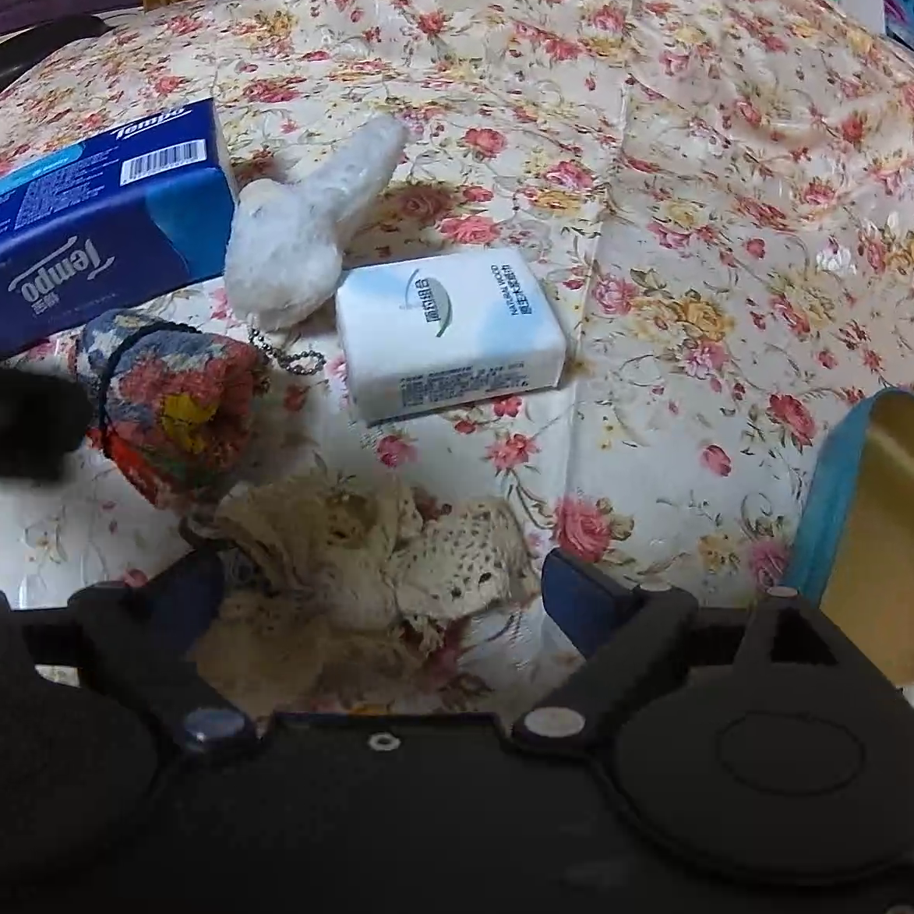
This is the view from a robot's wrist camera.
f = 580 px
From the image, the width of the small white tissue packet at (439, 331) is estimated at 7.1 cm.
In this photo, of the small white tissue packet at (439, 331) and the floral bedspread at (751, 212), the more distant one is the floral bedspread.
